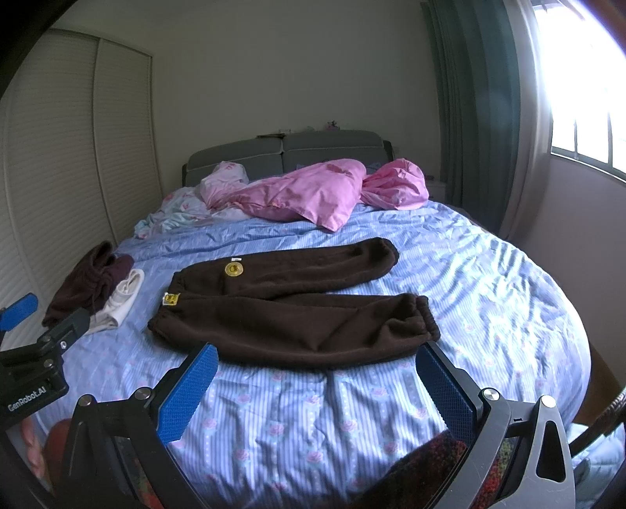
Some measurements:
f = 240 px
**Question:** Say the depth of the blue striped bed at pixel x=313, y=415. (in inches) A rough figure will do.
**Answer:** Approximately 12 inches.

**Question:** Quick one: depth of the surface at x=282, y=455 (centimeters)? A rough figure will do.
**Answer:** About 25 centimeters.

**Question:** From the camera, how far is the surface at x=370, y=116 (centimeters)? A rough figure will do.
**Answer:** Somewhere near 193 centimeters.

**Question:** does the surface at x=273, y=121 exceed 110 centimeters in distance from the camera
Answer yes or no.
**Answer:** Yes

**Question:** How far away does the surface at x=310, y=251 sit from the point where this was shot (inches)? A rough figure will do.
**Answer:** It's 24 inches away.

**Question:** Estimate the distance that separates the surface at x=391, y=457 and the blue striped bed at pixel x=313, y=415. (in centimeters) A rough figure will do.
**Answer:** About 13 centimeters.

